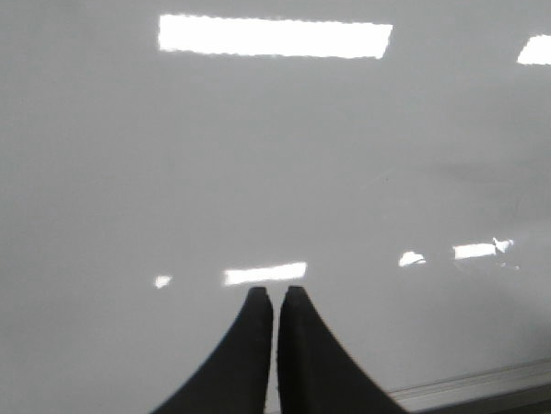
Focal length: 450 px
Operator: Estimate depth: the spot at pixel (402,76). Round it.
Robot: 0.38 metres.
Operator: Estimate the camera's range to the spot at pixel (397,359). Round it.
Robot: 0.34 metres.
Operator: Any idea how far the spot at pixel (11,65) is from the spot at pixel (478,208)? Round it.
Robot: 0.36 metres.
